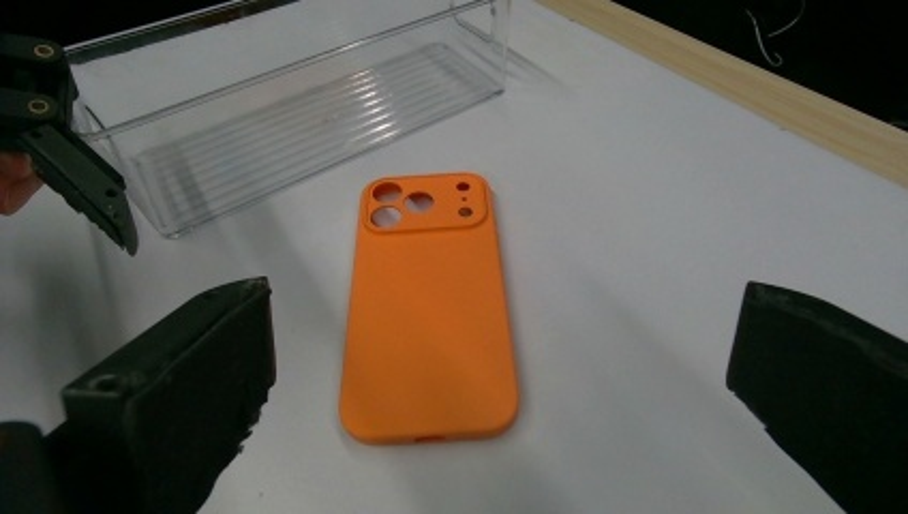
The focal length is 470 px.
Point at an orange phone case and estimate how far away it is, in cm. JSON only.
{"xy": [429, 375], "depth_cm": 20.0}
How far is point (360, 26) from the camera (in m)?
0.43
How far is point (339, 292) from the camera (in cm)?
24.4
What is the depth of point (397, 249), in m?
0.24
